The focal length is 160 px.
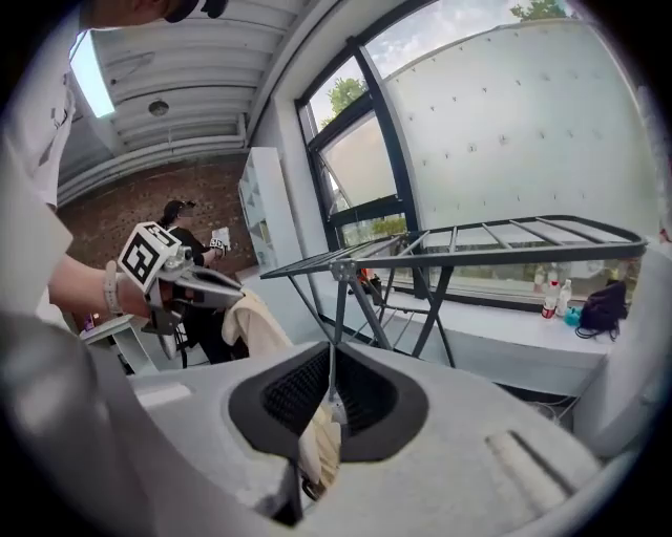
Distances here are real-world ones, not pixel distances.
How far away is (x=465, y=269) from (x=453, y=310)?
0.304 meters

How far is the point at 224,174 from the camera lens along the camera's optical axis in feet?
5.895

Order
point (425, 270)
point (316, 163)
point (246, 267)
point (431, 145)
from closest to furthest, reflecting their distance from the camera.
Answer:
point (431, 145), point (425, 270), point (316, 163), point (246, 267)

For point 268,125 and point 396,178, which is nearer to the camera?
point 396,178

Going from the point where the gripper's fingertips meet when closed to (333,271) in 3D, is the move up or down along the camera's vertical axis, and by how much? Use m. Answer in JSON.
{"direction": "up", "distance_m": 0.036}

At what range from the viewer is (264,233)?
151.0 centimetres

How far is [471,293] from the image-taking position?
817 millimetres

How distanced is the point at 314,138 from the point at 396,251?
4.580ft

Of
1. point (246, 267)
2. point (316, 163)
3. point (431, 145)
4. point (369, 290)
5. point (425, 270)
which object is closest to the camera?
point (431, 145)

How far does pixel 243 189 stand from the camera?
1698 mm

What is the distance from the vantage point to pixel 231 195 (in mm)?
1908

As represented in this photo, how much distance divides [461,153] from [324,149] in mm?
1232

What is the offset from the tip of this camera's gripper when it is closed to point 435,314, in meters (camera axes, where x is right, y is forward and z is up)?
(0.226, 0.186, -0.052)

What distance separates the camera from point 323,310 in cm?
168.3

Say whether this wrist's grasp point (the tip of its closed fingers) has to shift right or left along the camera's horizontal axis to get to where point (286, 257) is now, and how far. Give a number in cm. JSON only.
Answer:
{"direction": "left", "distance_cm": 40.9}

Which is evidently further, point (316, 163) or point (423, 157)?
point (316, 163)

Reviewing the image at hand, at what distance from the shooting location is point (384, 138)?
0.843 m

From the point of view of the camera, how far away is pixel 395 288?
1.232m

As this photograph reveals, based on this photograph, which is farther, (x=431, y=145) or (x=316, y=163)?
(x=316, y=163)

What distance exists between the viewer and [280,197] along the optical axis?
1.332 meters

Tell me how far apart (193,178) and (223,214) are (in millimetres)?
651

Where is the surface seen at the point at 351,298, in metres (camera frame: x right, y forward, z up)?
(0.167, 1.345, -0.292)

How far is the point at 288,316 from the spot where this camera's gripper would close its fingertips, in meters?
1.457

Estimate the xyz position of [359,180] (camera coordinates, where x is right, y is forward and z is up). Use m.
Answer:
(0.243, 1.281, 0.735)

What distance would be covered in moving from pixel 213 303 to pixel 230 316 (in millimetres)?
36

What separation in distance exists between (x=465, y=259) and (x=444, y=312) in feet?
2.749

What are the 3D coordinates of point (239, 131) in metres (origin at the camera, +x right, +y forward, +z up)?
(-1.202, 1.527, 1.745)
